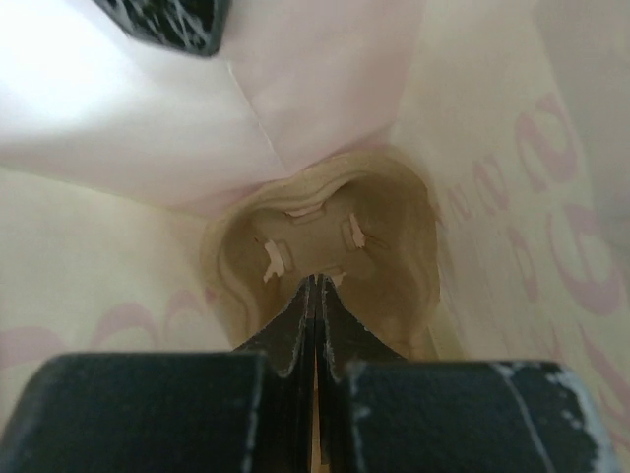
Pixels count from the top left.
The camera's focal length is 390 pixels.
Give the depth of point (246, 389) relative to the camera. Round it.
I'd estimate 3 cm.
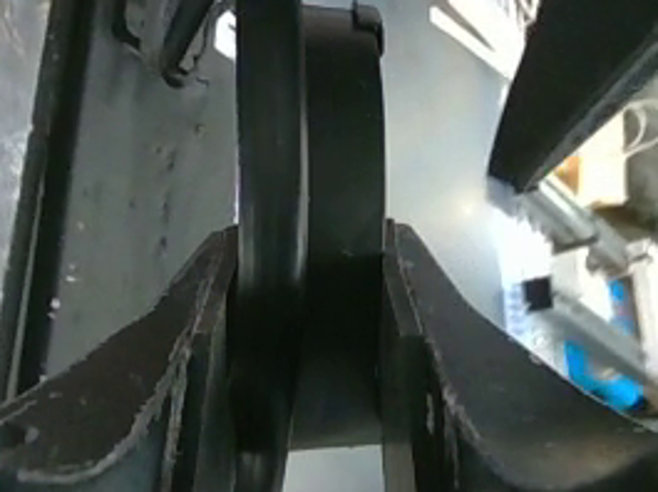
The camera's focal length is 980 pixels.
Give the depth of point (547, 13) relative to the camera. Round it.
I'd estimate 19 cm.
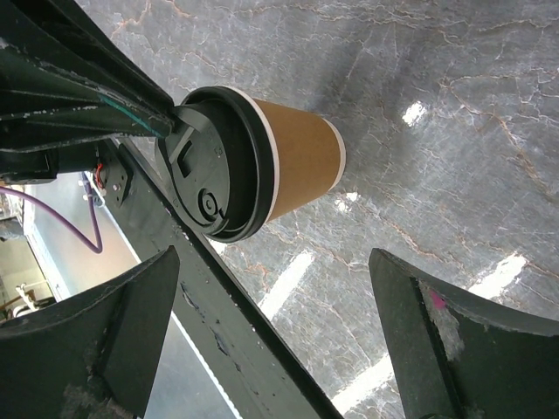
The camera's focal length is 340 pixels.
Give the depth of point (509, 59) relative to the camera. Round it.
I'd estimate 18 cm.
